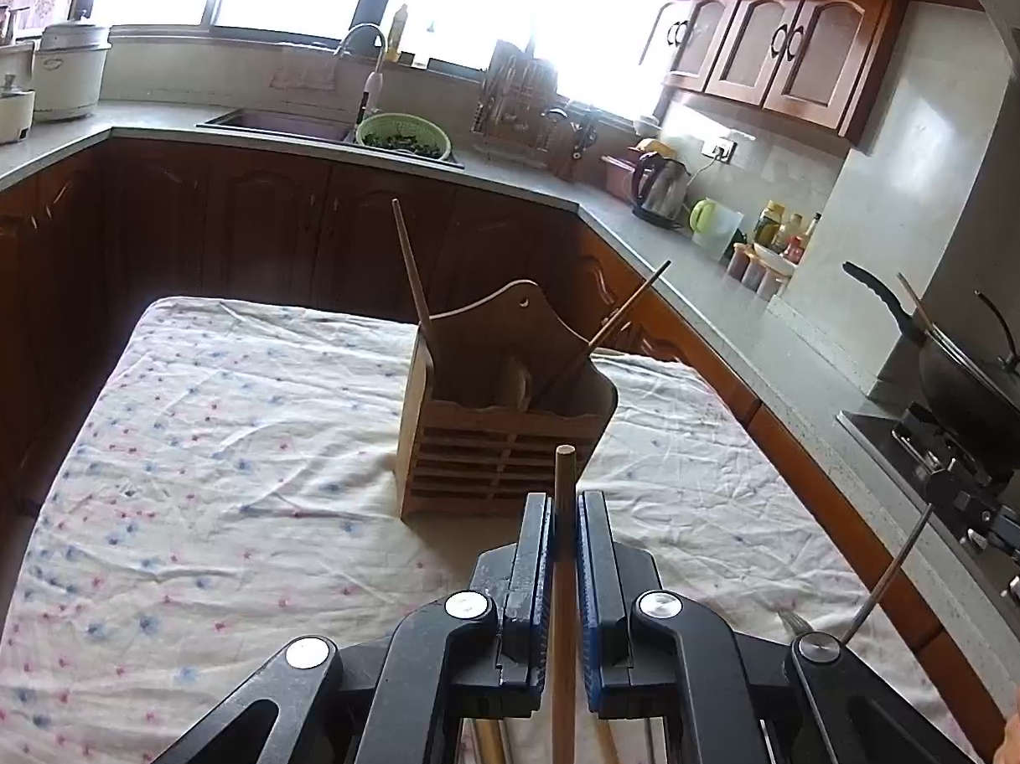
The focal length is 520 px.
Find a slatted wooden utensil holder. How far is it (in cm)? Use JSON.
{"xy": [468, 446], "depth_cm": 36.9}
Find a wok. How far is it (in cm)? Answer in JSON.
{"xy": [976, 397], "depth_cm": 57.7}
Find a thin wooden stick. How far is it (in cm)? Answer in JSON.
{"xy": [604, 730], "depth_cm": 28.3}
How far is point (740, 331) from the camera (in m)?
0.94
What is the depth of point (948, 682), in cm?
40.2
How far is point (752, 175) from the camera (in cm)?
159.1
